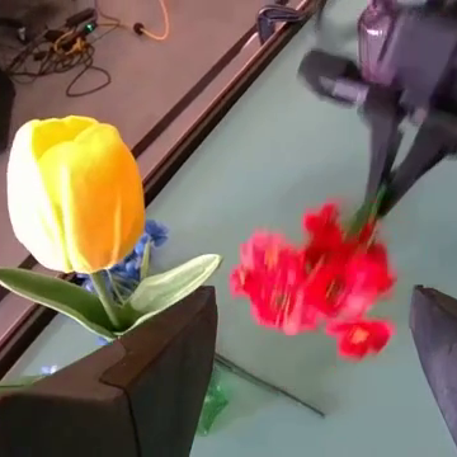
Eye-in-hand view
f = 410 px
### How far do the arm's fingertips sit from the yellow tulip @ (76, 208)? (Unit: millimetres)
66

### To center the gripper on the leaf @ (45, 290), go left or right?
left

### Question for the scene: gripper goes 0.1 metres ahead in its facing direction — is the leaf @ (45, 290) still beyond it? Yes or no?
No

